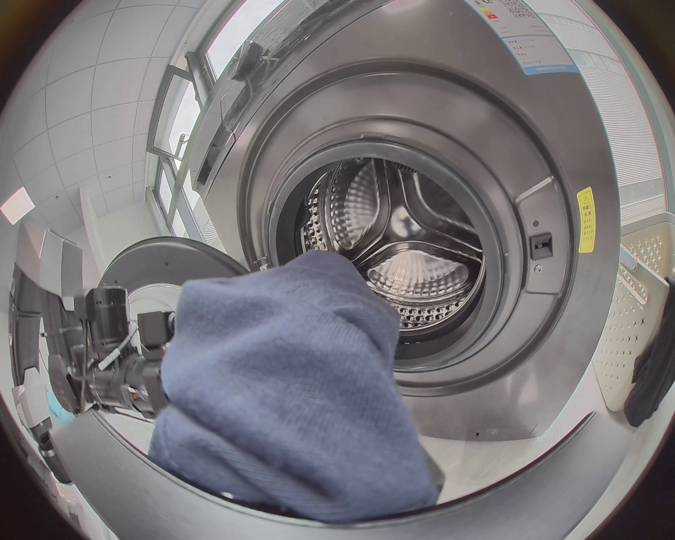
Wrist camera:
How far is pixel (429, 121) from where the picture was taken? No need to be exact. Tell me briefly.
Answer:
Measured from the camera, pixel (429, 121) is 0.11 m away.
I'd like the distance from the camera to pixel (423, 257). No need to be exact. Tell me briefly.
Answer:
Looking through the camera, pixel (423, 257) is about 0.45 m away.
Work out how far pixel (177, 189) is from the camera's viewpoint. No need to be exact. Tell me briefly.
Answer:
The depth of pixel (177, 189) is 1.88 m.
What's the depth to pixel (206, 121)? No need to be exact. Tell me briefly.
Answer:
The range from the camera to pixel (206, 121) is 0.22 m.
